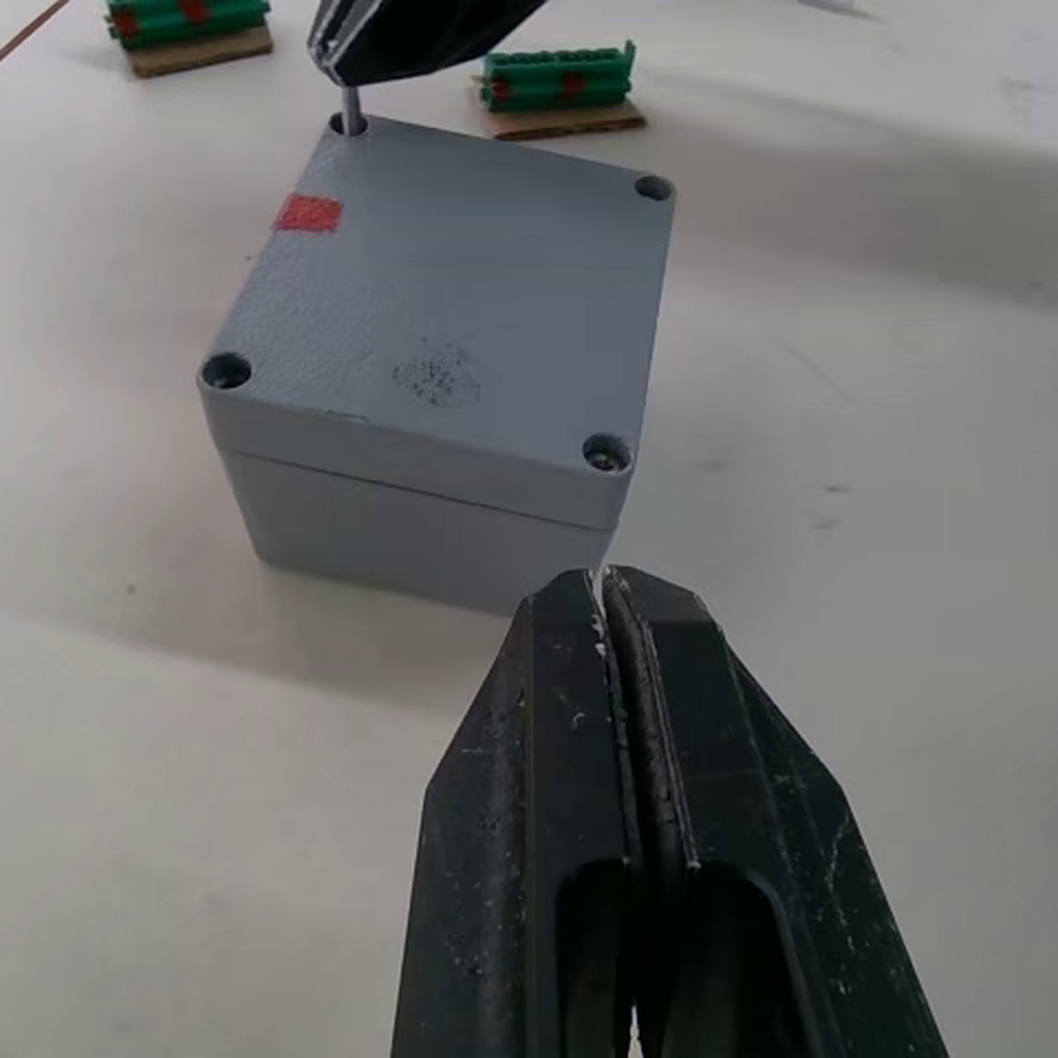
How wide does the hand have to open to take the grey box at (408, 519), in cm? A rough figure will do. 7
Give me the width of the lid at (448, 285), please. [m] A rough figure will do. 0.07
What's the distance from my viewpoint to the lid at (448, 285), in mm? 153
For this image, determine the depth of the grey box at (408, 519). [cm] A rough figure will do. 16
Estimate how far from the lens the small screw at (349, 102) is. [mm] 168
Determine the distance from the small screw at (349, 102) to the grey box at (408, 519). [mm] 84
